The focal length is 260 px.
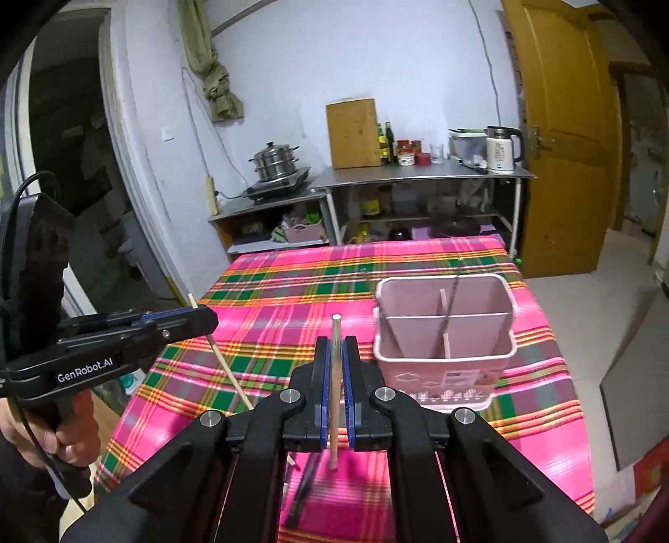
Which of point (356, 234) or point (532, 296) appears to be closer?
point (532, 296)

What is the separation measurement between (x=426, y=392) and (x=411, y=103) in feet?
5.30

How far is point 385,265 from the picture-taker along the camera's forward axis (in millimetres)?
576

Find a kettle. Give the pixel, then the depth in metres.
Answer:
[500,148], 0.920 metres

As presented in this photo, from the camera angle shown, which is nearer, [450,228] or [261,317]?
[261,317]

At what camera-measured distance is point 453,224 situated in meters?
1.30

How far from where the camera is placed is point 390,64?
1130mm

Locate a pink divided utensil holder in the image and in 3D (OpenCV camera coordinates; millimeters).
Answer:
[443,368], at (108, 86, 226)

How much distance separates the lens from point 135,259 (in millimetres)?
2048

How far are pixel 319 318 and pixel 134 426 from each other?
1.397 ft

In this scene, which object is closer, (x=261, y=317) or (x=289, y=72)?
(x=261, y=317)

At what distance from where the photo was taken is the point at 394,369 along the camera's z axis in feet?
0.80

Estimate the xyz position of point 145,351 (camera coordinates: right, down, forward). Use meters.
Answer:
(-0.096, 0.036, 0.102)

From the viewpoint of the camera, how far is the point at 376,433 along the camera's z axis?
6.6cm

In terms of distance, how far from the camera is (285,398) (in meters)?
0.08

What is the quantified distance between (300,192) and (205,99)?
1016mm

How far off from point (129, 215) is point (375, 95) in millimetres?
1923

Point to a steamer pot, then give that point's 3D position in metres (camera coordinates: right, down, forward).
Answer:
(274, 160), at (-0.334, -0.683, 1.322)

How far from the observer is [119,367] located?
0.08 meters

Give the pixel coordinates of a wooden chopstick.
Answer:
[225, 366]

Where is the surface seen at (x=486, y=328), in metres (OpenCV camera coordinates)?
(0.168, 0.052, 0.245)
